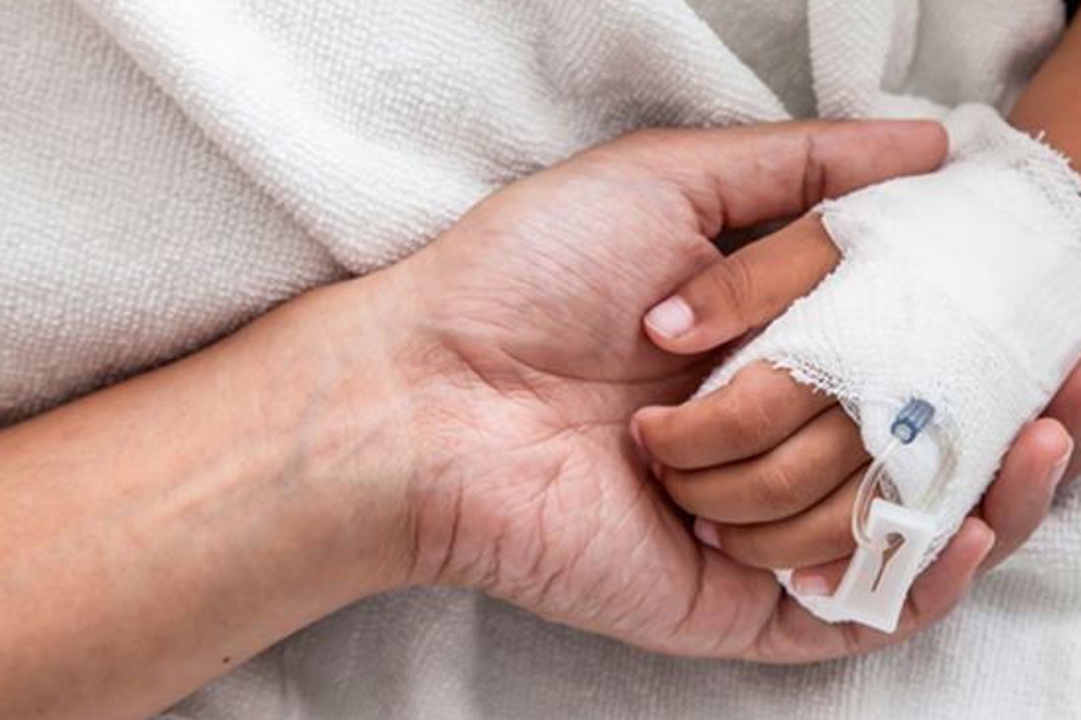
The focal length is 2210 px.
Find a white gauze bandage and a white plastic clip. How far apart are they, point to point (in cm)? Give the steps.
White gauze bandage: at (955, 310), depth: about 46.8 cm
White plastic clip: at (880, 569), depth: about 46.5 cm
Gap across the image: about 5.7 cm
Depth gap = 46.8 - 46.5 = 0.3 cm
Straight-line distance = sqrt(gap across the image^2 + depth gap^2) = sqrt(5.7^2 + 0.3^2) = 5.7 cm
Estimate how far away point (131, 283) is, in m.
0.466
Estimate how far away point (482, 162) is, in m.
0.491
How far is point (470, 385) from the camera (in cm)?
47.8
